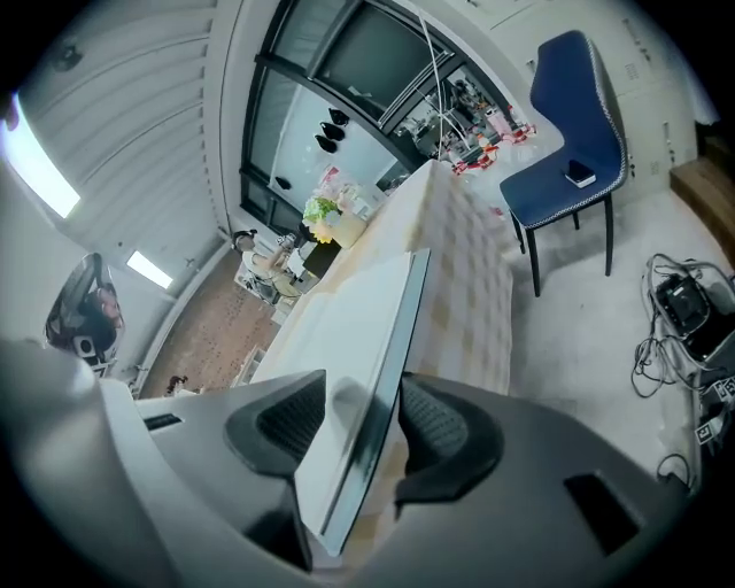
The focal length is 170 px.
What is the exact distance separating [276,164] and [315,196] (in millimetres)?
2410

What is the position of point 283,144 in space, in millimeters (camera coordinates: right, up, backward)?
(-1009, 1795, -1651)

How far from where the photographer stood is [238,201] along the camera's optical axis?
2769mm

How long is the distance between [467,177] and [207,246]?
15.892 feet

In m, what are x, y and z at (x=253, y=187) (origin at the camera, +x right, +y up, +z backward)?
(-2.008, 1.831, -2.543)

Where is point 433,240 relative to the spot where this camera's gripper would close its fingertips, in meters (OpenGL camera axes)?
(0.098, 0.118, -0.110)

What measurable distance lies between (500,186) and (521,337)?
0.680 metres

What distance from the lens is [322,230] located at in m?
0.450

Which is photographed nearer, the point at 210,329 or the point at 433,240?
the point at 433,240

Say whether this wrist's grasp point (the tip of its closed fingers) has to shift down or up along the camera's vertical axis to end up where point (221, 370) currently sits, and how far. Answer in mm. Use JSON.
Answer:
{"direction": "down", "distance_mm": 1777}

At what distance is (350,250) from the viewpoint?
1.518 feet

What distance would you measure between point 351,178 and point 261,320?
3824 mm

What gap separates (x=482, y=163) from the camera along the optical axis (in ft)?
2.285

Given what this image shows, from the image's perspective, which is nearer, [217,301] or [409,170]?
[409,170]

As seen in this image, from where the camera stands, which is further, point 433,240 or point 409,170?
point 409,170

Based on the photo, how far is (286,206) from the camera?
2.502m

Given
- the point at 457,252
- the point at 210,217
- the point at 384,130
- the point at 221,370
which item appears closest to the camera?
the point at 457,252

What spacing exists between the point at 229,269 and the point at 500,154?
4963 mm

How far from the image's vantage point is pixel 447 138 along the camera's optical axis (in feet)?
3.881

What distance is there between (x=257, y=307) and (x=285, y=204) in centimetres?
257.2

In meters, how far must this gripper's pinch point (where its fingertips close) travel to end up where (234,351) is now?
4.591

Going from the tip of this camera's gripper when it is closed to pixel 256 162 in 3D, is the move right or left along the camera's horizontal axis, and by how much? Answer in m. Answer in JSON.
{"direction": "left", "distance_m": 1.672}

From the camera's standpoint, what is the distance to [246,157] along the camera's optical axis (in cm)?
197.5

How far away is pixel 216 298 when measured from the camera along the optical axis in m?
3.323

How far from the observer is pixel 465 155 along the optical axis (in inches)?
44.52

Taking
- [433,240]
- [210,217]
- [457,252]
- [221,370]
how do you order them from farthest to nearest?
[221,370]
[210,217]
[457,252]
[433,240]

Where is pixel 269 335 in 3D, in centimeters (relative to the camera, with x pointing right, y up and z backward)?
(-230.1, -111.8, -380.1)
